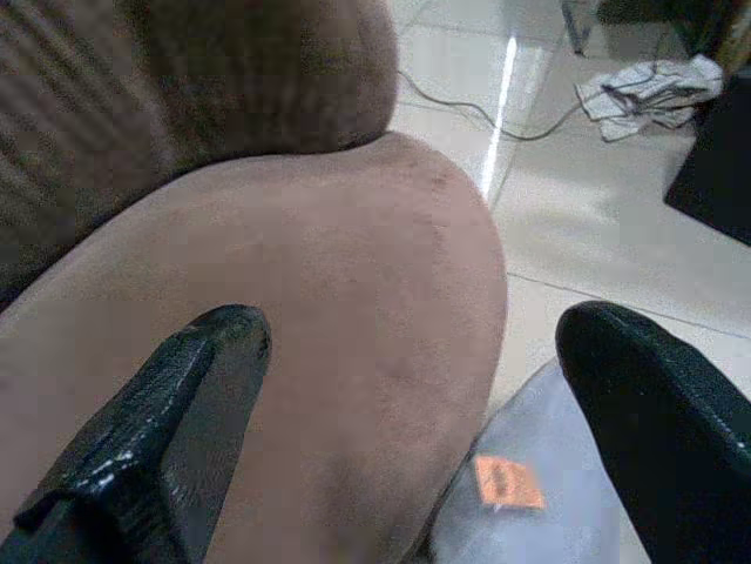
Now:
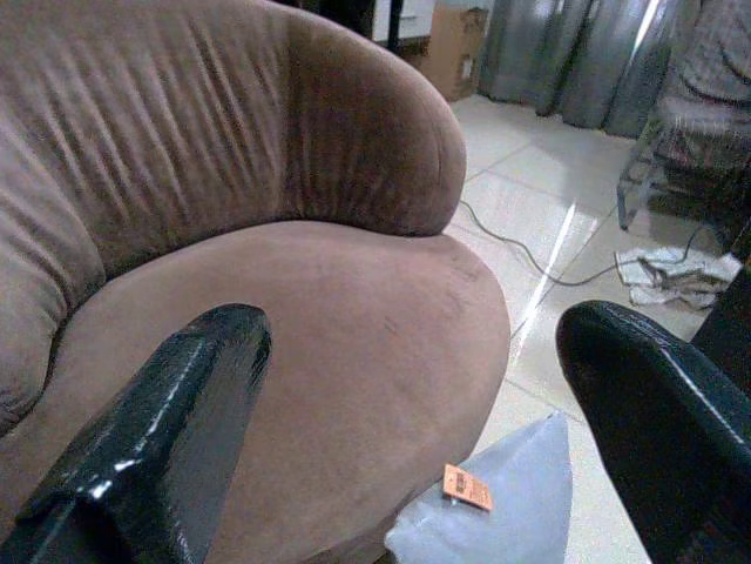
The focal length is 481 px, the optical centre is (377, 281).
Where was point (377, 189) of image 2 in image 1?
[291, 101]
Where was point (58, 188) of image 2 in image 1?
out of view
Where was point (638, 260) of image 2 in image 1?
[604, 89]
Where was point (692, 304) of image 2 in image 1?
[669, 125]
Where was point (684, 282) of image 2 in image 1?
[657, 102]
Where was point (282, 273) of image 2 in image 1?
[202, 254]
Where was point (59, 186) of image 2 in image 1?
out of view
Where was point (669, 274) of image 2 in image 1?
[640, 97]
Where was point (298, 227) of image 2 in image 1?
[207, 178]
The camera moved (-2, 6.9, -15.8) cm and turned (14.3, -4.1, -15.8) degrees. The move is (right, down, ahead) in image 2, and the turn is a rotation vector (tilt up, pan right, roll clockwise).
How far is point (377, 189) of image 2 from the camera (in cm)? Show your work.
Match in image 1: (291, 101)
Lens distortion: small
Without the rotation = (291, 101) rotated by (-14.3, 4.1, 15.8) degrees = (363, 217)
Parallax in y = 217 - 189 = 28 px
Pixels from centre = 217 - 281 = -64 px
Depth = (focal length * move down - pixels from centre * move ahead) / parallax = (481 * 6.9 - (-64) * (-15.8)) / 28 = (3318.9 - 1011.2) / 28 = 2307.7 / 28 = 82.4 cm
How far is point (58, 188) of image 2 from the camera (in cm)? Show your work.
Match in image 1: out of view, so can't triangulate
Depth: about 59.9 cm
